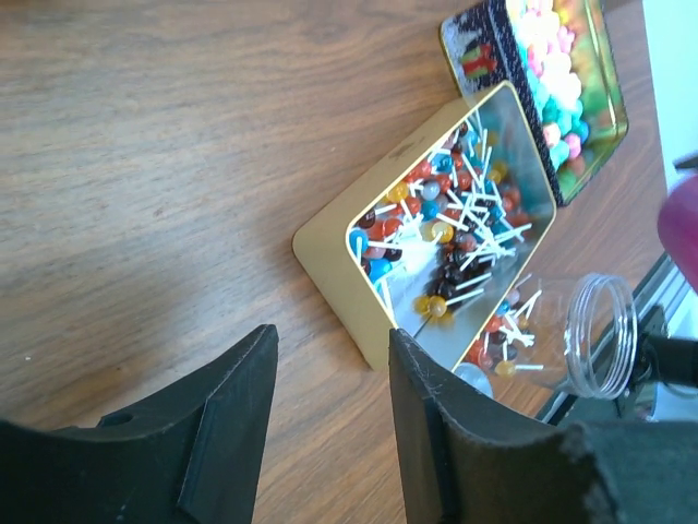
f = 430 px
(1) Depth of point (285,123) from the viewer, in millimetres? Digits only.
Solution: 239
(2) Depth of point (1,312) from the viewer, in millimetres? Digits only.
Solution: 161
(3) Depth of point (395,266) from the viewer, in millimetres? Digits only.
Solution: 283
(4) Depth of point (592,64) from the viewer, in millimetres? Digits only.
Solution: 411
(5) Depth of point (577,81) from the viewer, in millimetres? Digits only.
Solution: 423
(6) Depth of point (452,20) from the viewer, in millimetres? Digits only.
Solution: 312
